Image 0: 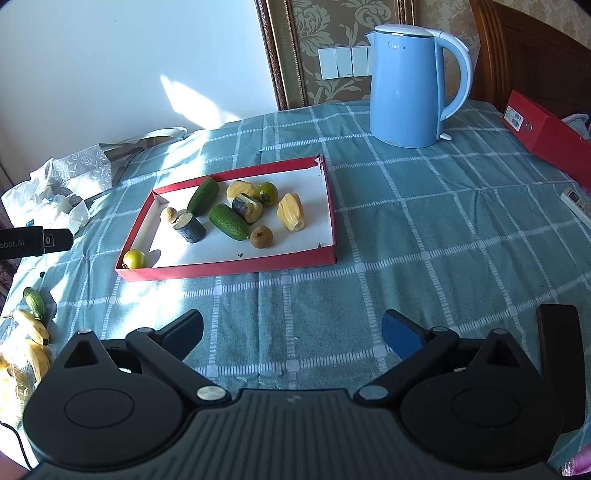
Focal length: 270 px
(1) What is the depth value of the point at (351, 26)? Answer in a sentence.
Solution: Along the camera's viewing axis, the point at (351, 26) is 53.5 cm out.
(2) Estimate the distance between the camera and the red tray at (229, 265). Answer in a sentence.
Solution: Looking through the camera, the red tray at (229, 265) is about 32.8 cm away.
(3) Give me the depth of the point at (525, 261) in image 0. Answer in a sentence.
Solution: The point at (525, 261) in image 0 has a depth from the camera of 28.2 cm.
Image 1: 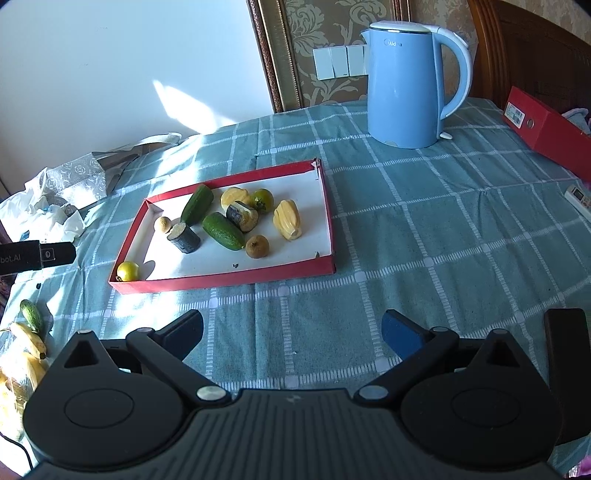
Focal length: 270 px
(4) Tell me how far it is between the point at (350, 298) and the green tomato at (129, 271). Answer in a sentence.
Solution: In the real scene, the point at (350, 298) and the green tomato at (129, 271) are separated by 30.2 cm, point to point.
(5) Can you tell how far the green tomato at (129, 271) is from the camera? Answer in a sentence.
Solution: In this image, the depth of the green tomato at (129, 271) is roughly 34.4 cm.
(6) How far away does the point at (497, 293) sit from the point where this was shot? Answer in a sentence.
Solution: Relative to the camera, the point at (497, 293) sits at a depth of 25.9 cm.
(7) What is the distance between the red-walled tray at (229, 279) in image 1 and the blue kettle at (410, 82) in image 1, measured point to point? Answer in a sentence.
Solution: The actual distance between the red-walled tray at (229, 279) in image 1 and the blue kettle at (410, 82) in image 1 is close to 42.1 cm.
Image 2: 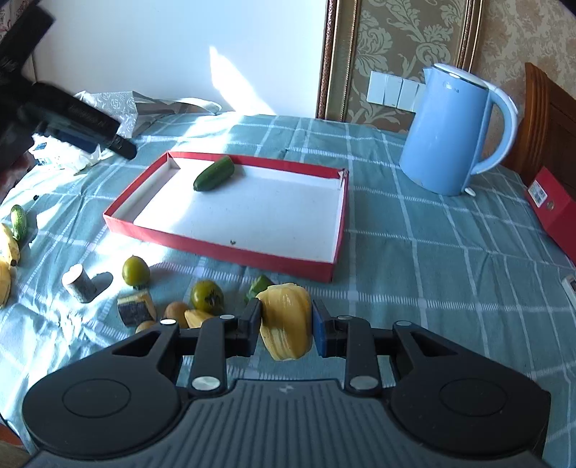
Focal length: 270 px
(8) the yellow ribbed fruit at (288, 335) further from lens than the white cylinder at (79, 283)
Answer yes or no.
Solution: No.
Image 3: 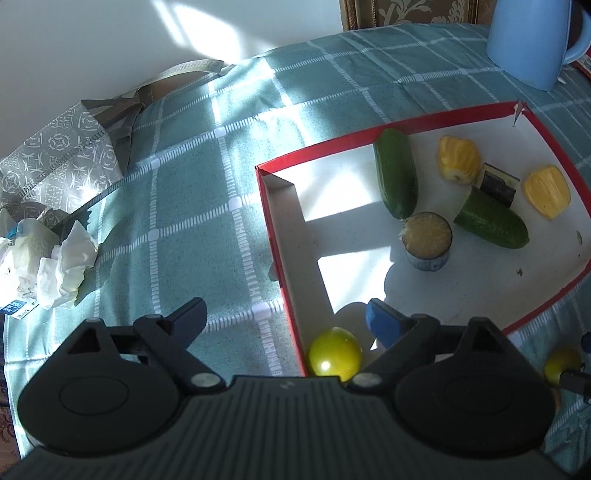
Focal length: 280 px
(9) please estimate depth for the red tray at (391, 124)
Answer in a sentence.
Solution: From the viewpoint of this photo, the red tray at (391, 124) is 21.8 cm away.
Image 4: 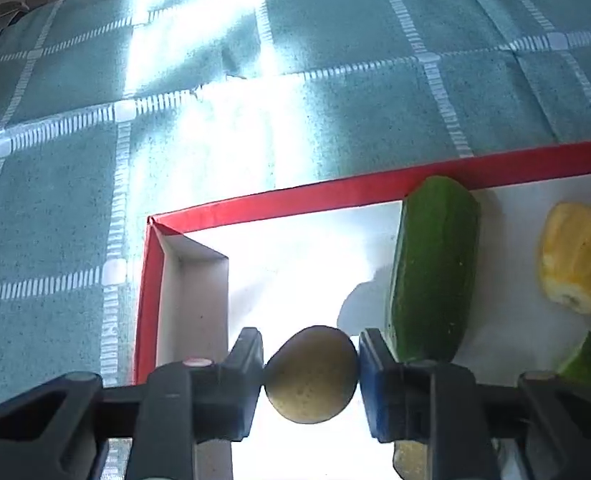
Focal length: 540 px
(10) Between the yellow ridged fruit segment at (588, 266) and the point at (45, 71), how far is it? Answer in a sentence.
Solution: The vector from the point at (45, 71) to the yellow ridged fruit segment at (588, 266) has a length of 36.0 cm.
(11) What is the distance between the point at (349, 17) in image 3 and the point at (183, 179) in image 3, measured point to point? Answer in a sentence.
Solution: The actual distance between the point at (349, 17) in image 3 and the point at (183, 179) in image 3 is close to 44.2 cm.
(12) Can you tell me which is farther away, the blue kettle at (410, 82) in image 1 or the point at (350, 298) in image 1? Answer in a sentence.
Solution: Between the point at (350, 298) in image 1 and the blue kettle at (410, 82) in image 1, the one that lies farther from the camera is the blue kettle at (410, 82) in image 1.
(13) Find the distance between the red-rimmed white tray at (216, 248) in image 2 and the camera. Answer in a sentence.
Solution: The red-rimmed white tray at (216, 248) in image 2 is at a depth of 29.3 cm.
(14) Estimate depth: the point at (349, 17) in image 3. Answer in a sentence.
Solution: The camera depth at the point at (349, 17) in image 3 is 39.8 cm.
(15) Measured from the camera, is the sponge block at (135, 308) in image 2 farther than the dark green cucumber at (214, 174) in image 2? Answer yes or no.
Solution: No.
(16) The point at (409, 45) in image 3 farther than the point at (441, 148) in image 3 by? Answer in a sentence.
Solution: The depth of the point at (409, 45) in image 3 exceeds that of the point at (441, 148) in image 3 by 13.4 cm.
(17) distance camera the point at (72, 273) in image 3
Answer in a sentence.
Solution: Looking through the camera, the point at (72, 273) in image 3 is about 22.2 cm away.
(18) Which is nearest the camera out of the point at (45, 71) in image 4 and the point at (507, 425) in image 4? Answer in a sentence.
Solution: Between the point at (45, 71) in image 4 and the point at (507, 425) in image 4, the lens is nearest to the point at (507, 425) in image 4.
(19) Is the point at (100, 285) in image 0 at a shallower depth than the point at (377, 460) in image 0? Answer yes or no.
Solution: No.
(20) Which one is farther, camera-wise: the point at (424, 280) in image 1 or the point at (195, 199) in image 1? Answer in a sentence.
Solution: Comparing how far the point at (424, 280) in image 1 and the point at (195, 199) in image 1 are from the camera, the farther is the point at (195, 199) in image 1.
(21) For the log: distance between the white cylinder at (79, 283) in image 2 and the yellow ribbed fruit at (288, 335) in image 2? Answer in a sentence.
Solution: The distance of the white cylinder at (79, 283) in image 2 from the yellow ribbed fruit at (288, 335) in image 2 is about 26.9 cm.
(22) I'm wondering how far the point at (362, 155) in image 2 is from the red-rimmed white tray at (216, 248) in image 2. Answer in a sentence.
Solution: From the red-rimmed white tray at (216, 248) in image 2 to the point at (362, 155) in image 2 it is 36.9 cm.
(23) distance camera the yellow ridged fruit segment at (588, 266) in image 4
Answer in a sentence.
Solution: The z-distance from the camera to the yellow ridged fruit segment at (588, 266) in image 4 is 18.6 cm.
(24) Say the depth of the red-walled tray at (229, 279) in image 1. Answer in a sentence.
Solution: Looking through the camera, the red-walled tray at (229, 279) in image 1 is about 31.5 cm away.
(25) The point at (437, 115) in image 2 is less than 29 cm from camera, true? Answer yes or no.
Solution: No.
